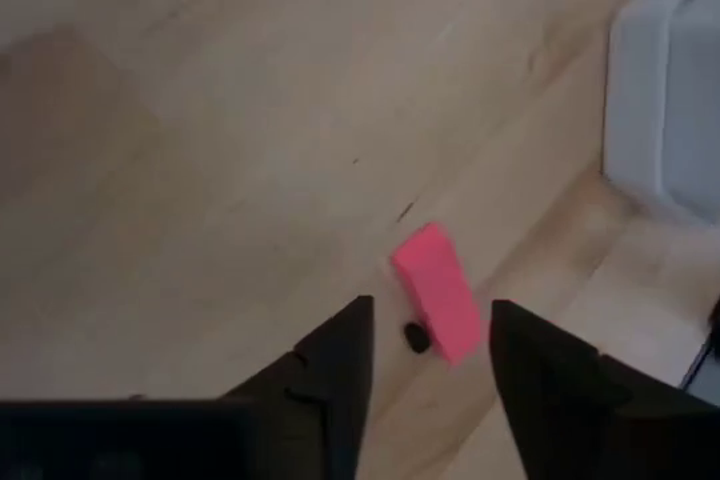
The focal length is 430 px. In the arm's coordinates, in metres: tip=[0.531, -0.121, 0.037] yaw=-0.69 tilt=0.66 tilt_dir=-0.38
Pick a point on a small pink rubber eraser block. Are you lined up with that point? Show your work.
Small pink rubber eraser block: pixel (426, 262)
Going straight down, the gripper lands at: (359, 287)
Gap right in the image ≈ 0.023 m
Gap up in the image ≈ 0.007 m
Image right, in the arm's axes = (cos(yaw), sin(yaw)) = (cos(-0.69), sin(-0.69)) = (0.771, -0.637)
Image up, in the arm's axes = (-sin(yaw), cos(yaw)) = (0.637, 0.771)
Move = gap right × image right + gap up × image up = 0.023 × (0.771, -0.637) + 0.007 × (0.637, 0.771) = (0.022, -0.009) m
Goal = tip + move = (0.531, -0.121) + (0.022, -0.009) = (0.553, -0.130) m
Length of the move = √(0.022² + (-0.009)²) = 0.024 m
Lined up (within 0.02 m)? 0.024 ≥ 0.02, so no
